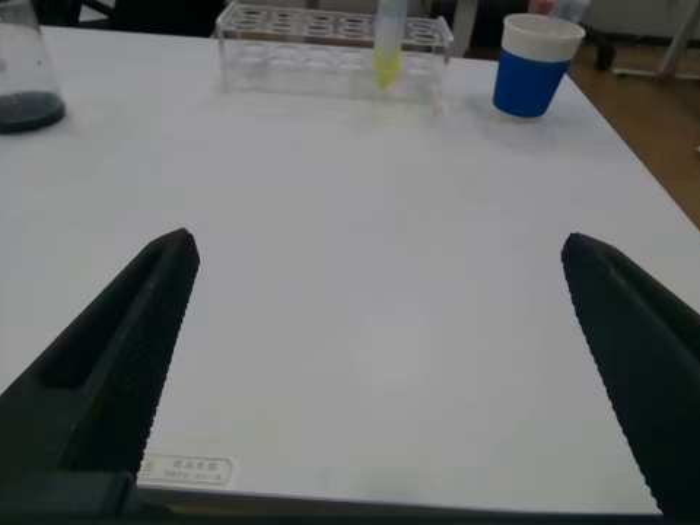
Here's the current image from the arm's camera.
1. Judge whether the spot at <538, 223> lies more than 20 centimetres away from the camera. Answer yes or no.
Yes.
2. the depth at the spot at <61, 248>?
About 31.8 centimetres.
3. Which is more close to camera, the spot at <276, 95> or the spot at <155, 26>?
The spot at <276, 95>.
4. how far is it the spot at <576, 452> to the spot at <538, 223>
About 19.1 centimetres.
5. Is the spot at <687, 180> or is the spot at <576, 452> the farther one from the camera?
The spot at <687, 180>.
6. What's the distance between the spot at <200, 156> and the spot at <155, 26>?
About 88.8 centimetres.
